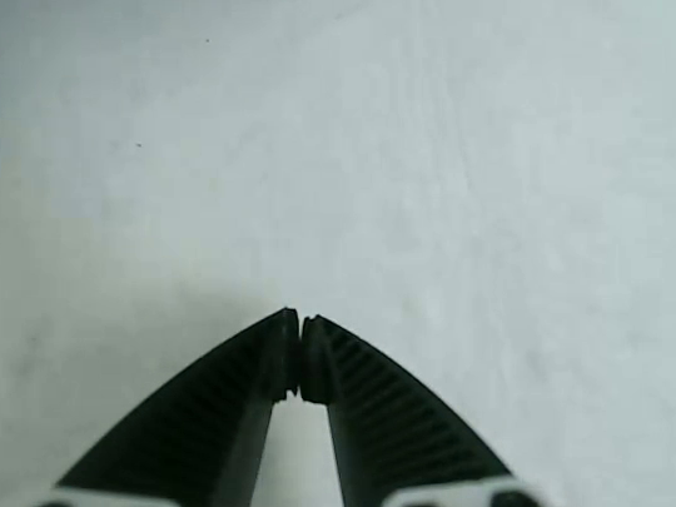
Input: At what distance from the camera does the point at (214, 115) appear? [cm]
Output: Estimated at 17.6 cm.
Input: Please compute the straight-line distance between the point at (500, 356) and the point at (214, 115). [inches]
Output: 4.3 in
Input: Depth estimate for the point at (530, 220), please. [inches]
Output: 6.6 in.
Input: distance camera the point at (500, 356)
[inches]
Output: It's roughly 6.2 in from the lens.
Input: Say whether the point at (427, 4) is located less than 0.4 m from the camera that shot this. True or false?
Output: True
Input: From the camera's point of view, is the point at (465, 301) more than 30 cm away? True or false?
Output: False
